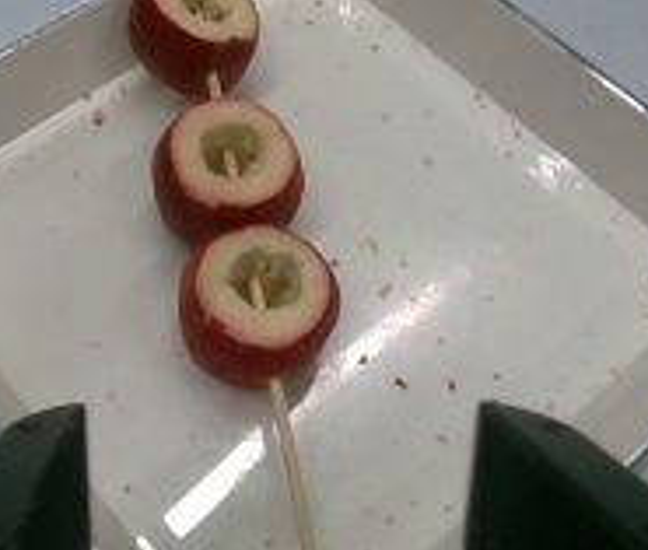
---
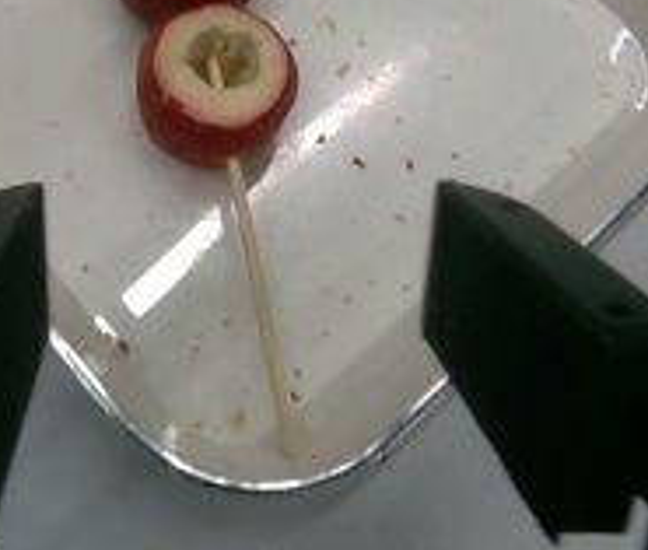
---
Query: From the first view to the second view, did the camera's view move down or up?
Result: down
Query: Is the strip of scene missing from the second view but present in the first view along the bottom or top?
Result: top
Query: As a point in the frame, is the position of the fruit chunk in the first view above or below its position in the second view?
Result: below
